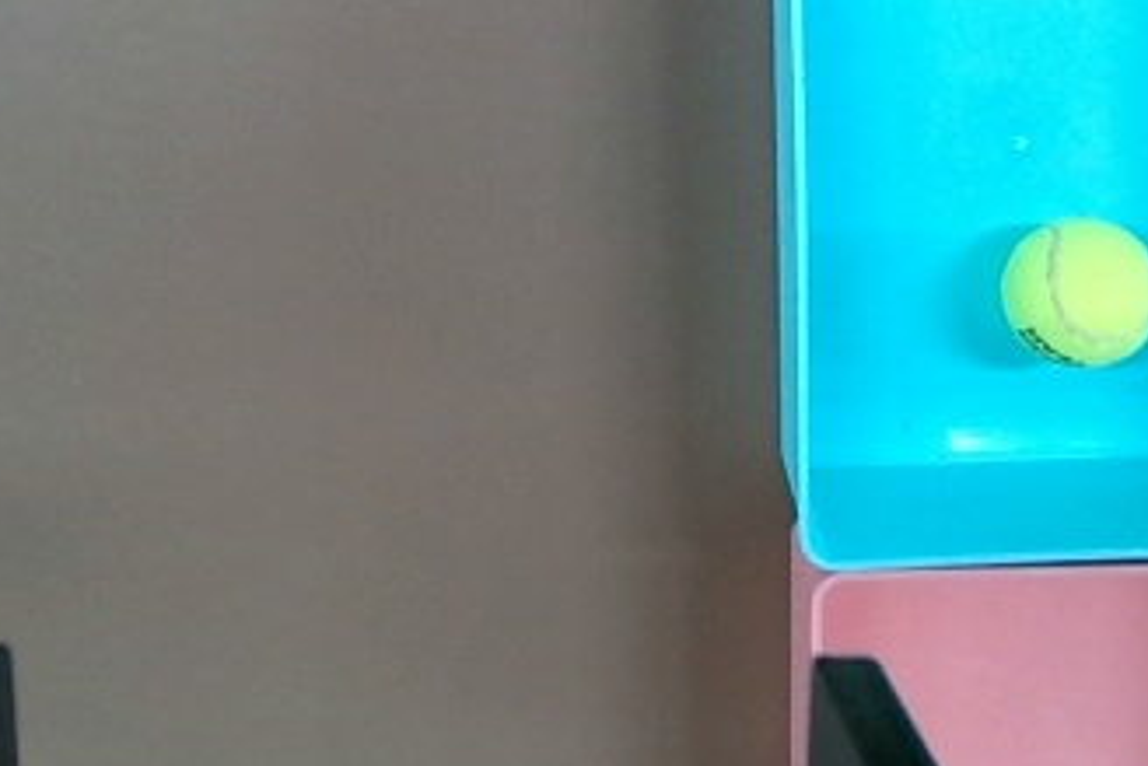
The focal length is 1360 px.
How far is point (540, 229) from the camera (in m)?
0.648
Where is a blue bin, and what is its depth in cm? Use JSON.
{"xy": [799, 155], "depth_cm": 54.6}
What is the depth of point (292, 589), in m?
0.670
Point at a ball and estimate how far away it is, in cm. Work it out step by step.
Pixel: (1083, 299)
Opposite edges: (1083, 218), (1083, 365)
Apparent size = 365 - 218 = 147 px
True size ≈ 6.5 cm
Depth = focal length × true size / apparent size = 1360 × 6.5 / 147 = 60.1 cm
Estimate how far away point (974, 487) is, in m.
0.625
